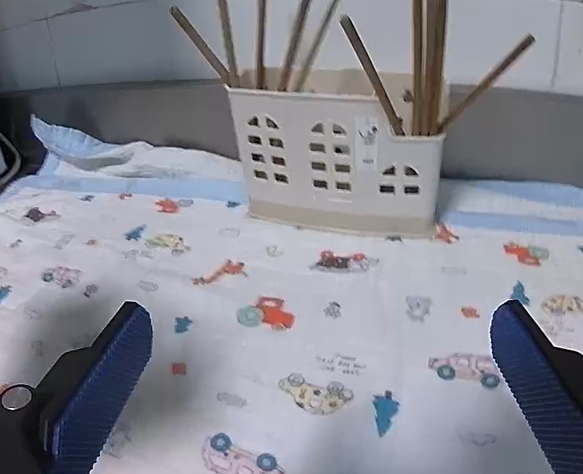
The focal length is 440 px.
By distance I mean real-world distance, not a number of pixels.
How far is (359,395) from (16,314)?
0.315 metres

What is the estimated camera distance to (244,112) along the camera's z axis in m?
0.387

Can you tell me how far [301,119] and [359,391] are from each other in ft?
0.734

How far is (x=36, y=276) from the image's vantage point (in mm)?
403

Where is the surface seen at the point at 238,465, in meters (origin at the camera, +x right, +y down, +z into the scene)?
(-0.034, 0.143, 0.250)

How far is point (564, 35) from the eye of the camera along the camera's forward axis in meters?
0.367

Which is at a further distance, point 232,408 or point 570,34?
point 570,34

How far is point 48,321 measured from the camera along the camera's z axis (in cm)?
35.3

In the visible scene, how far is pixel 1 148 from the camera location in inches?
23.84

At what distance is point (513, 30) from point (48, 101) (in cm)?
62.6

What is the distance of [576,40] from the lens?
366 mm

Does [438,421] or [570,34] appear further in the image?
[570,34]

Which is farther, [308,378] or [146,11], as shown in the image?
[146,11]

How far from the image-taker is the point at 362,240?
1.367ft

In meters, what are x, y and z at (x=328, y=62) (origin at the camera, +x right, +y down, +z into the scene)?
(0.040, -0.192, 0.459)

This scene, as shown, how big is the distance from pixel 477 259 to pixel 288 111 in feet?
0.705

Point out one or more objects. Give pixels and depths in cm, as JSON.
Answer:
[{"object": "cream plastic utensil holder", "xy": [338, 166], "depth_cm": 38.9}, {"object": "printed cloth", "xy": [320, 342], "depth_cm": 32.4}]

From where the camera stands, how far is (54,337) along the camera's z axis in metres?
0.338
